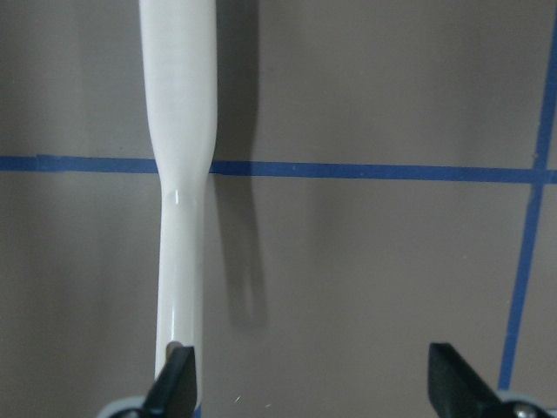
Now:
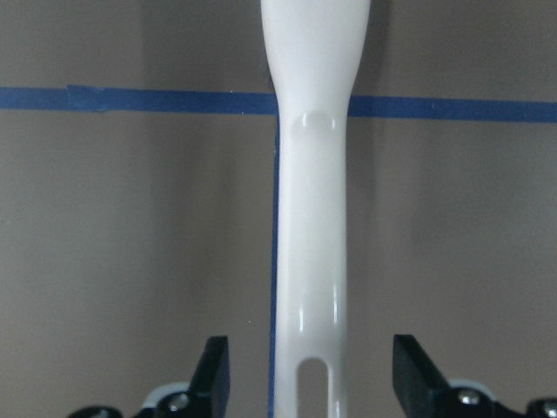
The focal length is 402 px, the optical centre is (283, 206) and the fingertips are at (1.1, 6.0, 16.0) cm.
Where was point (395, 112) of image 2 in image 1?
[267, 172]
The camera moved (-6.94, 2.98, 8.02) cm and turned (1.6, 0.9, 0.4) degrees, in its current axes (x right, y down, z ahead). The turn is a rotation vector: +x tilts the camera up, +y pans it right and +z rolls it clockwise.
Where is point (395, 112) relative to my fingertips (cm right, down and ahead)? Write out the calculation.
In image 1: (267, 172)
Lens distortion: small
Without the rotation = (267, 172) rotated by (-1.6, -0.9, -0.4) degrees = (261, 183)
Shift in x = 261 - 395 = -134 px
Pixels from centre = 261 - 283 = -22 px
Depth = (focal length * move right - pixels from centre * move ahead) / shift = (402 * (-6.94) - (-22) * 8.02) / (-134) = (-2789.88 - (-176.44)) / (-134) = -2613.44 / (-134) = 19.5 cm
Right of the camera = (x - centre x) * depth / focal length = (395 - 283) * 19.5 / 402 = 5.4 cm
Down from the camera = (y - centre y) * depth / focal length = (112 - 206) * 19.5 / 402 = -4.6 cm
From the fingertips = (right, down, depth) - fingertips = (5.4, -4.6, 19.5) - (1.1, 6.0, 16.0) = (4.3, -10.6, 3.5) cm
Is that point where the fingertips would close? no
